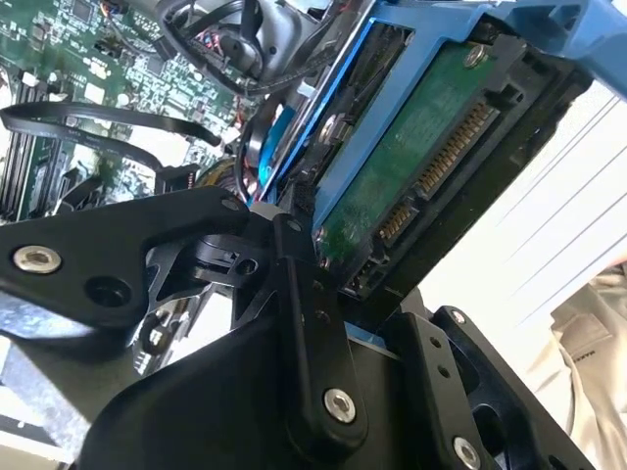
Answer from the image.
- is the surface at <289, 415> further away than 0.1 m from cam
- no
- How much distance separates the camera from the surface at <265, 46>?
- around 29.6 cm
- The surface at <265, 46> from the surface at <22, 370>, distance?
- around 28.9 cm
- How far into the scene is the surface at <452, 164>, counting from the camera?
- around 8.9 cm
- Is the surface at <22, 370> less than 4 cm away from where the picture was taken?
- no
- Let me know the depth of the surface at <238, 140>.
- around 24.7 cm
